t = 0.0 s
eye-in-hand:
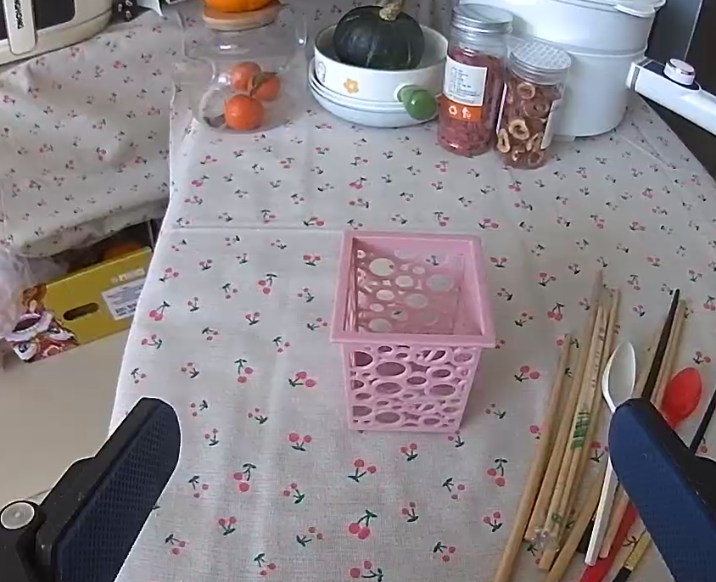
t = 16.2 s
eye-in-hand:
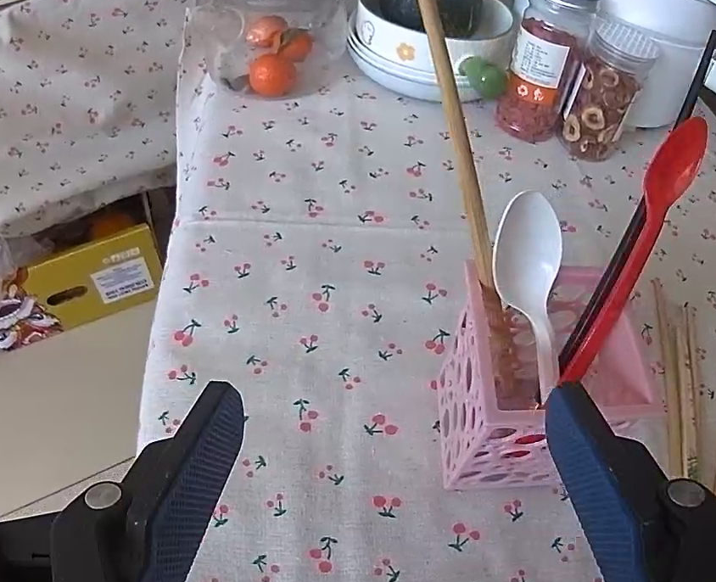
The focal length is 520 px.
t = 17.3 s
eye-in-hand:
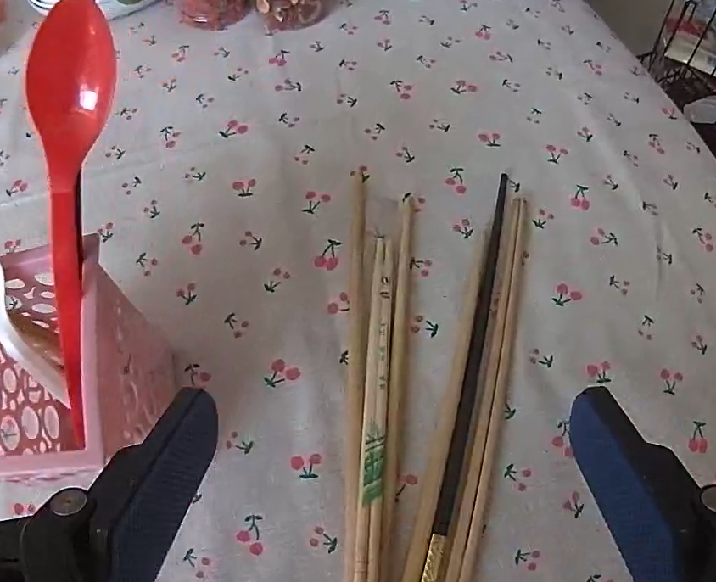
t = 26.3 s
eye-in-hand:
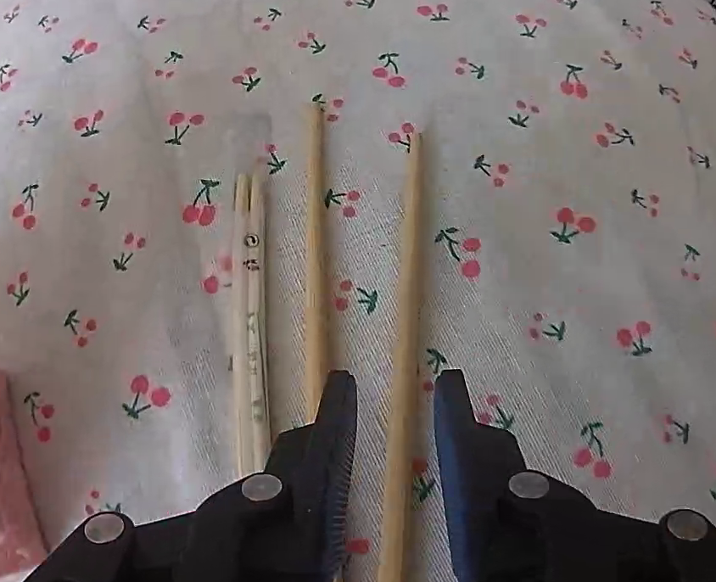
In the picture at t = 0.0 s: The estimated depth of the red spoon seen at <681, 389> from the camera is 31.4 cm.
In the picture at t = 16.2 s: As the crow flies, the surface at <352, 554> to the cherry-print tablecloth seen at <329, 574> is 1.6 cm.
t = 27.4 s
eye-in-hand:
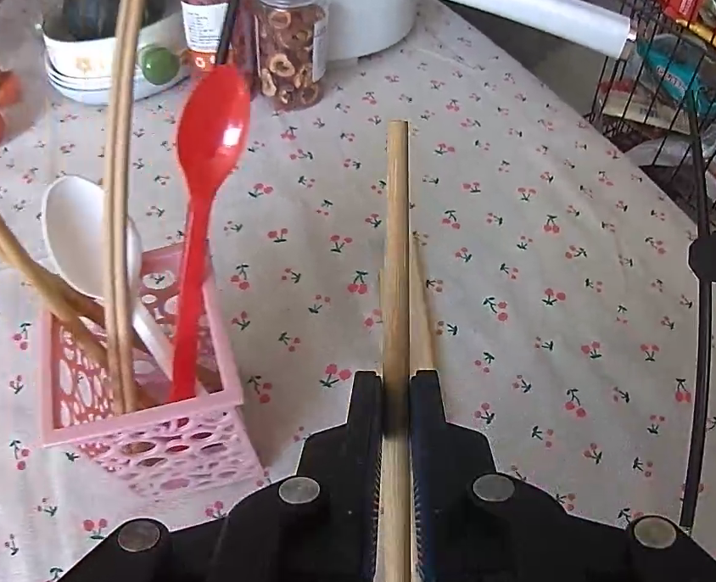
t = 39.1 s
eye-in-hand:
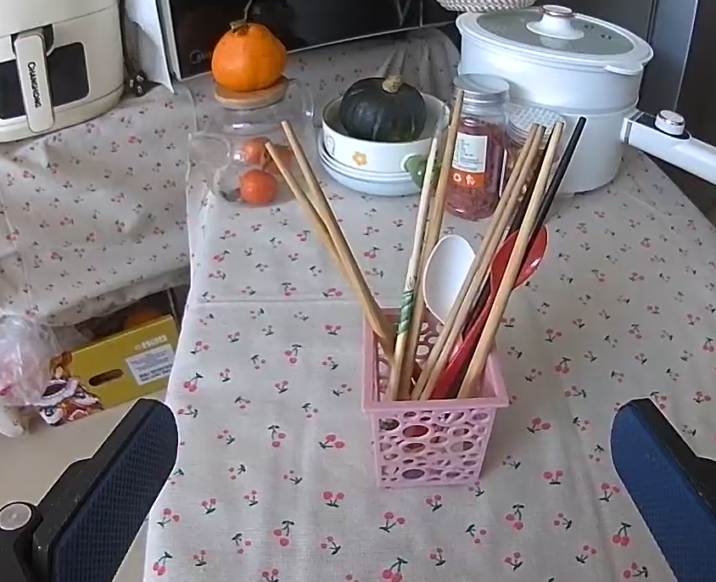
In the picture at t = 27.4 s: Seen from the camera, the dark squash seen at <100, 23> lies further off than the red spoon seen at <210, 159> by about 18.5 cm.
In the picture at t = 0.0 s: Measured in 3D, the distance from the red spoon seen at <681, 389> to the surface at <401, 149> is 35.2 cm.
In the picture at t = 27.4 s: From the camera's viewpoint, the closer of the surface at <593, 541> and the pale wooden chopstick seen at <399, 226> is the surface at <593, 541>.
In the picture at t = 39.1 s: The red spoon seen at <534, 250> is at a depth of 28.4 cm.
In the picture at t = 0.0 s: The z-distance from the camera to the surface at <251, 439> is 31.1 cm.
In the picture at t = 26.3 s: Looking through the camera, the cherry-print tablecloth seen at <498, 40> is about 19.3 cm away.
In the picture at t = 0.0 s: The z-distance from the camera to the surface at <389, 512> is 28.0 cm.
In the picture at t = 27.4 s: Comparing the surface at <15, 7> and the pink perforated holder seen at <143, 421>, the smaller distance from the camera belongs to the pink perforated holder seen at <143, 421>.
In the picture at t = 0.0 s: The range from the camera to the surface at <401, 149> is 52.0 cm.
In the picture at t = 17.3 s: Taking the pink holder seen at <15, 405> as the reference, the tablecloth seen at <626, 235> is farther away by 9.0 cm.
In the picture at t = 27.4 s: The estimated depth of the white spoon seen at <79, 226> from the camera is 17.9 cm.
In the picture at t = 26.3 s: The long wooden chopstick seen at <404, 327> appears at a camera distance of 15.6 cm.
